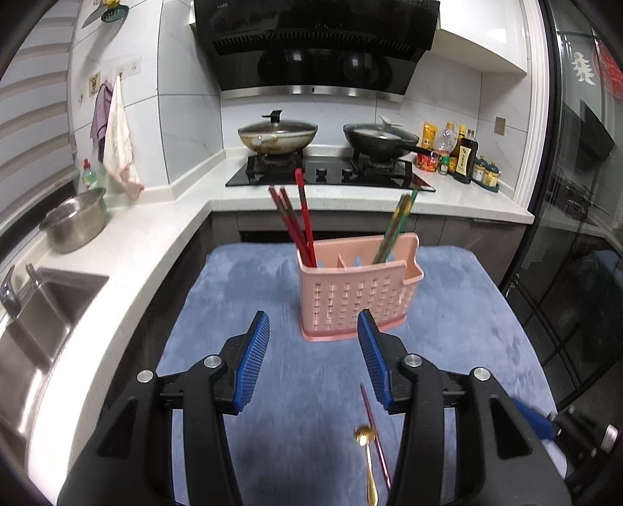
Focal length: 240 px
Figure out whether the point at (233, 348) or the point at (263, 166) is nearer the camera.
The point at (233, 348).

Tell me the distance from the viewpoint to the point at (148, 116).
51.5 centimeters.

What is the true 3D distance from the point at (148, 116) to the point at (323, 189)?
62.5 centimeters.

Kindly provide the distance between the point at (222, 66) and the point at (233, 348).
115.8 centimeters.

